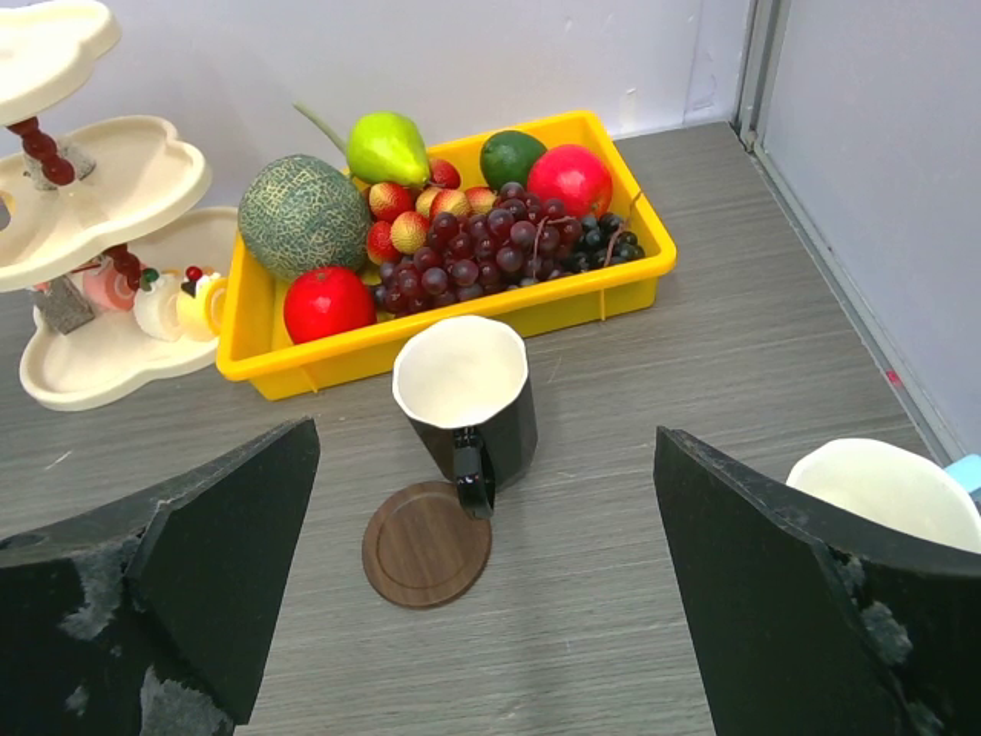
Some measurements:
- Imagine wiping the image blank with a sideways stroke beginning at the left border. Does the white mug at pixel 869,479 vanish ahead of the centre point?
- no
- If the black mug at pixel 462,382 is handed over to where the white mug at pixel 869,479 sits, which way does it travel in the image, left or right?
- right
